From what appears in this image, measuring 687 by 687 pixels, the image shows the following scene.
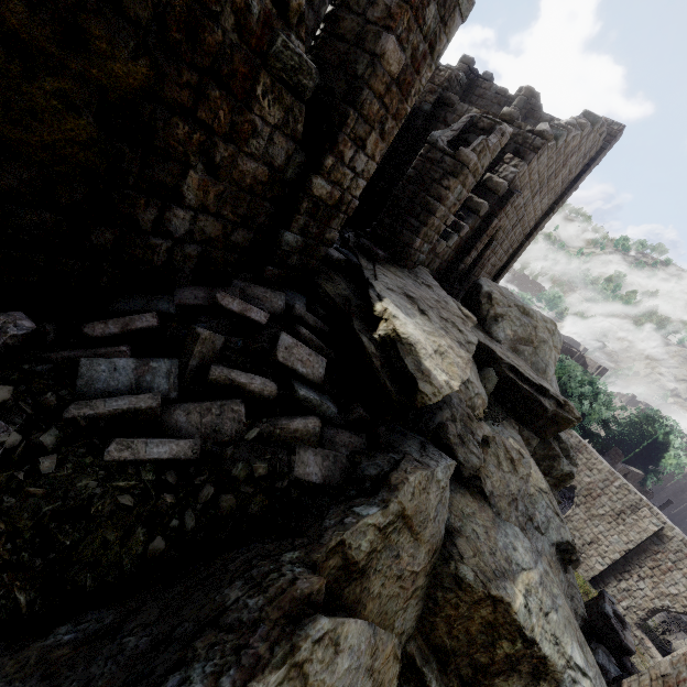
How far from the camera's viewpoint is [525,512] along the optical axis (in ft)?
25.5

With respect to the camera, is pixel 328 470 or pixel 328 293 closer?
pixel 328 470

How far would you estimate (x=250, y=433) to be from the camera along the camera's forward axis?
3.76 metres

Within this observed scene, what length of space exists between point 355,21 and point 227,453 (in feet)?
19.5

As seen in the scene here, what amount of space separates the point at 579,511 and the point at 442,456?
27250 mm

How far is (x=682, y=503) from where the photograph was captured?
208 feet

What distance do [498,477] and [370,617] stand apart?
4.23 metres

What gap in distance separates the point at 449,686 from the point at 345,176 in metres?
8.07

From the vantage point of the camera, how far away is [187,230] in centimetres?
480

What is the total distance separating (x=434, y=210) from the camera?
9.09 meters

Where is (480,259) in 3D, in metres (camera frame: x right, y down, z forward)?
(6.79, -4.17, 17.46)

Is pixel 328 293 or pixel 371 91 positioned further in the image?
pixel 328 293

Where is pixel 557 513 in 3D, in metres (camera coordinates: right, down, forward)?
(5.53, 4.40, 9.11)

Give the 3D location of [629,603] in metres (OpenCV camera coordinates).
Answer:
(17.70, 16.13, 21.83)

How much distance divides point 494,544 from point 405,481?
291cm

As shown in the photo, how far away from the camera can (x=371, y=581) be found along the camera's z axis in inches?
168

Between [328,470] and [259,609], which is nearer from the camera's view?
[259,609]

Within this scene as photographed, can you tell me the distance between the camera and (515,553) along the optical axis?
6.20 metres

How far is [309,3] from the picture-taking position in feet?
29.0

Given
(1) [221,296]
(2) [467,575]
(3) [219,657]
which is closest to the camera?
(3) [219,657]

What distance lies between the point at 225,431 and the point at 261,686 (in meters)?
2.33

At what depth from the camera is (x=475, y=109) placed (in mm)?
13728

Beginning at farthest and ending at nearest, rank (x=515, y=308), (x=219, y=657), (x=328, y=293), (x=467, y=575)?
(x=515, y=308) → (x=328, y=293) → (x=467, y=575) → (x=219, y=657)
